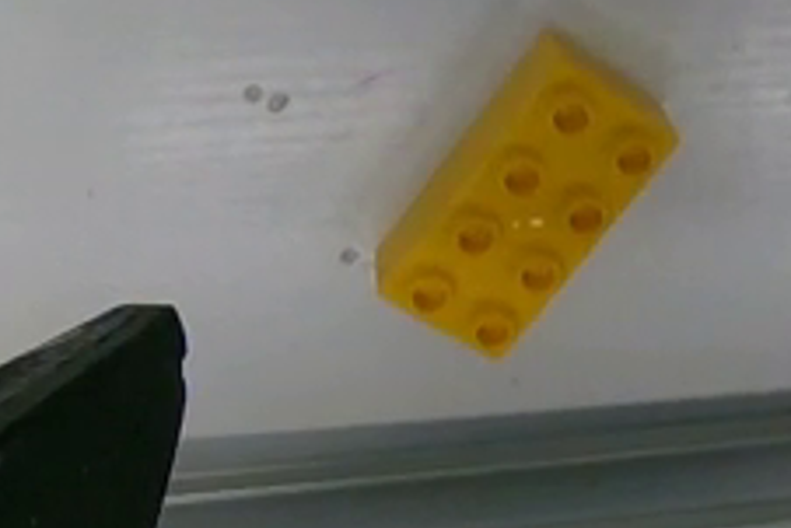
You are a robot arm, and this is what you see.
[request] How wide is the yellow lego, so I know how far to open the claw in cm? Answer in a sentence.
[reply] A gripper closing on the yellow lego needs an opening of about 3.4 cm.
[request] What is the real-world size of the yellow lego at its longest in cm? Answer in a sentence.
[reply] Physically, the yellow lego is about 6.4 cm in length.
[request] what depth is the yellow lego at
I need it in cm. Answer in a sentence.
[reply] In camera coordinates, the yellow lego has a depth of 27.7 cm.
